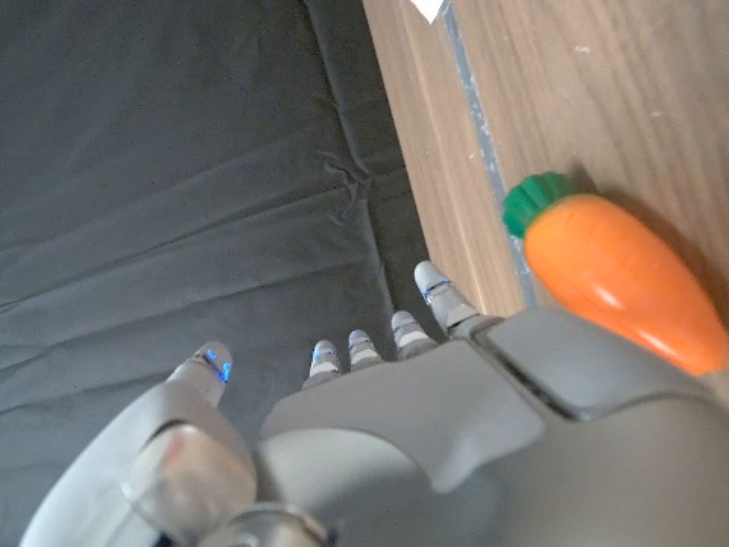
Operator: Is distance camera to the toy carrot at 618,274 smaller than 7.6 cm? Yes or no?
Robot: No.
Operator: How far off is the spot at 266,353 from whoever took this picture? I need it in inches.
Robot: 18.7 in.
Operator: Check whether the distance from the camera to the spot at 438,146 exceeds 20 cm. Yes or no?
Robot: Yes.
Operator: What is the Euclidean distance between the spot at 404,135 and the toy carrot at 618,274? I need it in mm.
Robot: 389 mm.
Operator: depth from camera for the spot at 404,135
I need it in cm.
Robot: 47.7 cm.
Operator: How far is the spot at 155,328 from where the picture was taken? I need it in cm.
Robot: 47.9 cm.
